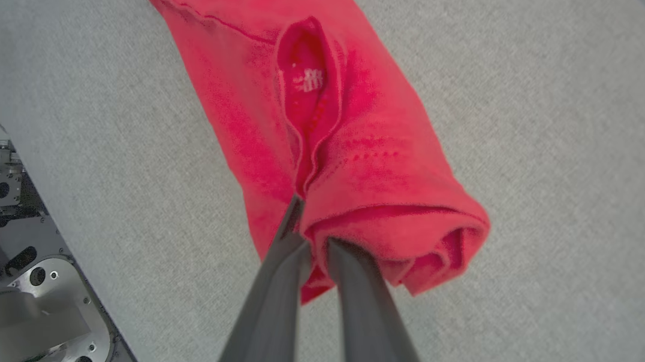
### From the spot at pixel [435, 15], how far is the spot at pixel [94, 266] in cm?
Close to 31.8 centimetres.

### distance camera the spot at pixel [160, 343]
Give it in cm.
20.4 centimetres, roughly.

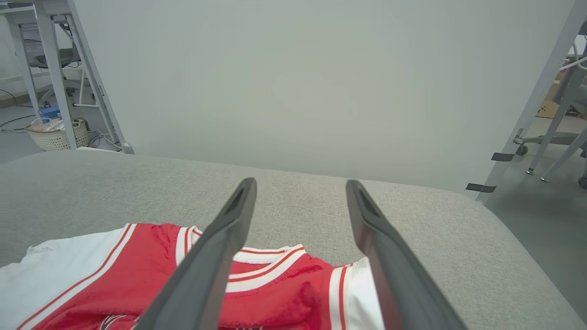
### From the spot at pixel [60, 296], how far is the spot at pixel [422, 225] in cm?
Close to 46.6 centimetres.

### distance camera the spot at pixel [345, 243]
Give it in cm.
30.8 centimetres, roughly.

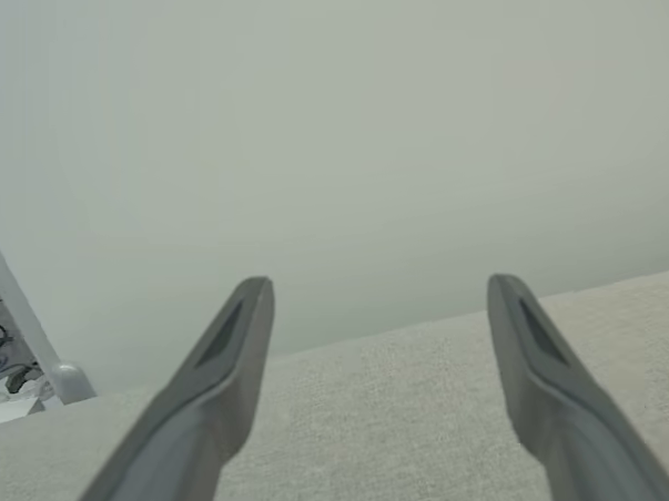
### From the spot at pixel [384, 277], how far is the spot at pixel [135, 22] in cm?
Close to 37.9 centimetres.

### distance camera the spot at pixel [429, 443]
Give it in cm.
30.8 centimetres, roughly.

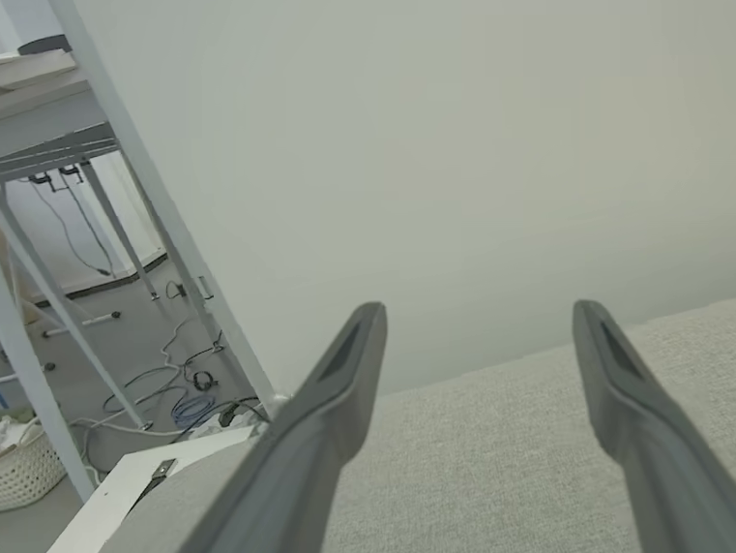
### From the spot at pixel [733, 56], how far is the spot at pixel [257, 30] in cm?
Close to 54.0 centimetres.

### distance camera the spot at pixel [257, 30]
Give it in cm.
55.6 centimetres, roughly.

